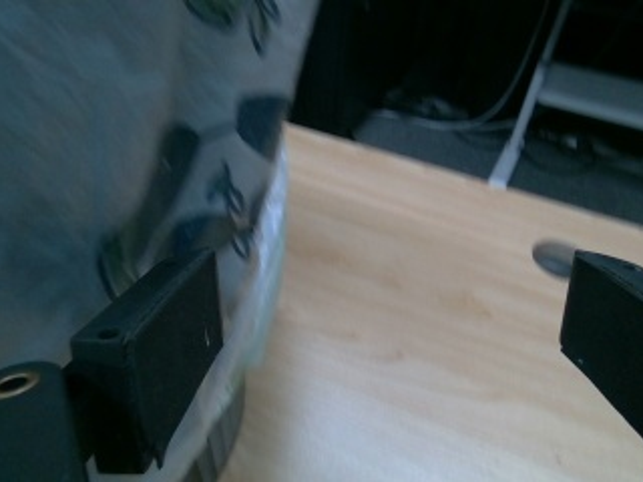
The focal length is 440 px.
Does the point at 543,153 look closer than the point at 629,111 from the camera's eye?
No

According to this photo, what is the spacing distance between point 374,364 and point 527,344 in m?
0.107

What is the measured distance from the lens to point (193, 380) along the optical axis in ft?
0.268

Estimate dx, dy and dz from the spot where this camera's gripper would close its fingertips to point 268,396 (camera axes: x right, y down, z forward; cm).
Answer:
(-4.7, 8.4, 14.4)

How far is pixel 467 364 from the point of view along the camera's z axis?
273 mm

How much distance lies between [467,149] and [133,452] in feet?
6.052

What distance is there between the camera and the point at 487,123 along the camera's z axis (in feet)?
6.186

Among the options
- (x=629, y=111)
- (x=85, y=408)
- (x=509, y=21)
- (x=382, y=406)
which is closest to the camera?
(x=85, y=408)

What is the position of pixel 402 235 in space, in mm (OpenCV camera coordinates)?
(70, -4, 368)

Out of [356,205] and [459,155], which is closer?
[356,205]

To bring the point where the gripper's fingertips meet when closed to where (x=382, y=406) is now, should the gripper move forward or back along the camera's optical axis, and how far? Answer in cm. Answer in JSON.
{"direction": "forward", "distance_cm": 14.1}

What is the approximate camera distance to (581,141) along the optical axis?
1.817m

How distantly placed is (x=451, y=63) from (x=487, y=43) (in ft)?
0.673

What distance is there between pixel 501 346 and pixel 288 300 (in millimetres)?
149

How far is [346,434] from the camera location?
239 mm

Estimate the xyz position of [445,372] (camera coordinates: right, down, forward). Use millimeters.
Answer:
(78, 83, 269)

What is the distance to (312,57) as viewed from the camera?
4.901ft

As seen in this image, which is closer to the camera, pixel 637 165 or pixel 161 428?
pixel 161 428

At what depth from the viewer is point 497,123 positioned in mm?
1863

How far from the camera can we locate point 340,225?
375 millimetres

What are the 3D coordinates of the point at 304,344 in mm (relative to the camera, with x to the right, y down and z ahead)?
(-10, 67, 284)

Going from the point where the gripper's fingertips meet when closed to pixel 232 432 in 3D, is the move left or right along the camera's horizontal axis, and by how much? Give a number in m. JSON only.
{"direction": "left", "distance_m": 0.061}

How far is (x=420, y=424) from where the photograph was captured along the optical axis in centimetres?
24.4

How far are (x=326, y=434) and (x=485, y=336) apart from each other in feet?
0.418

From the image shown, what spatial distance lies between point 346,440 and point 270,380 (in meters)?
0.057

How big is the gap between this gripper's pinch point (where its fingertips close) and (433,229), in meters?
0.277

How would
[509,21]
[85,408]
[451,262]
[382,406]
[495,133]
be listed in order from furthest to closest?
[495,133] → [509,21] → [451,262] → [382,406] → [85,408]
